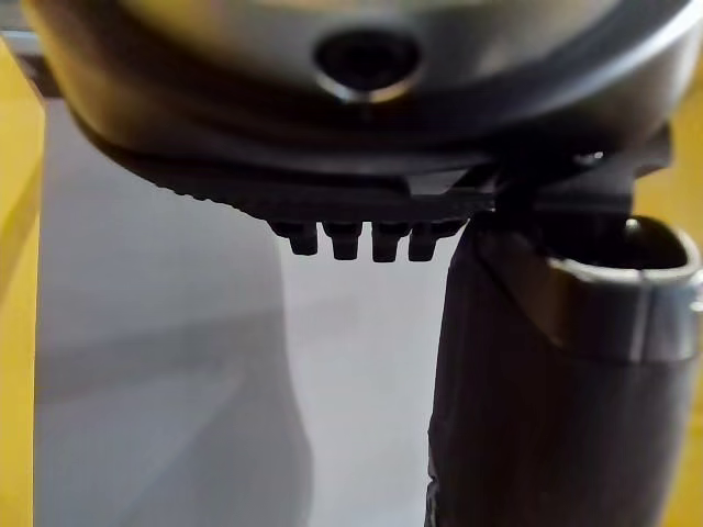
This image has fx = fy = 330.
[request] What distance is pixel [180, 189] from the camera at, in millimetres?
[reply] 63 mm.
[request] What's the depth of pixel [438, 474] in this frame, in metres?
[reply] 0.078 m.
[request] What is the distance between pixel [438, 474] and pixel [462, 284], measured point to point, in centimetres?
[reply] 4.7 cm.
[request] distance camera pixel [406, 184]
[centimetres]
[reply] 5.6 cm.
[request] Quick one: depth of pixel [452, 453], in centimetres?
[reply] 7.1 cm.
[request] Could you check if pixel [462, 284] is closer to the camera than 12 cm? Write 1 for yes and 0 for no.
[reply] 1
